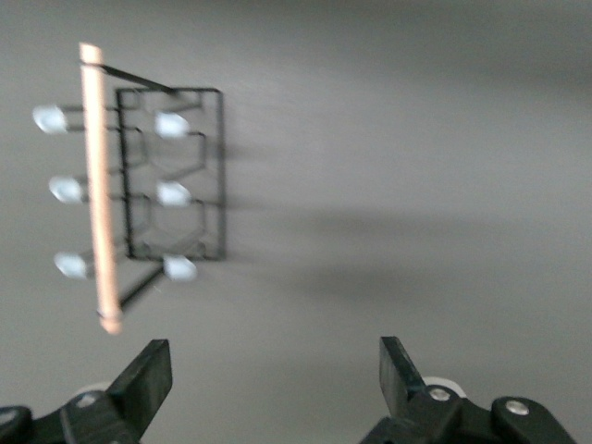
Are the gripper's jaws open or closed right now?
The gripper's jaws are open, with a wide gap between them.
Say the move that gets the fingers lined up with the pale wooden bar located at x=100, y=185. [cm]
left by 15.2 centimeters / up by 8.4 centimeters
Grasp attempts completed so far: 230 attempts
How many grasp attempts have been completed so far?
So far, 230 grasp attempts have been completed.
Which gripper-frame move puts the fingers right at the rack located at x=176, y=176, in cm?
left by 15.3 centimeters / up by 10.1 centimeters / forward by 32.1 centimeters
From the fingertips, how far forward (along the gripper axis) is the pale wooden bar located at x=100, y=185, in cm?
~13.4 centimeters
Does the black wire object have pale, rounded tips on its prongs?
Yes, its prongs end in pale, rounded tips.
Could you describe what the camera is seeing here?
A black wire rack with a light wooden bar and white-tipped prongs sits against a plain grey surface, toward the upper left. Two black gripper fingers reach in from the bottom corners, and soft shadows fall across the surface.
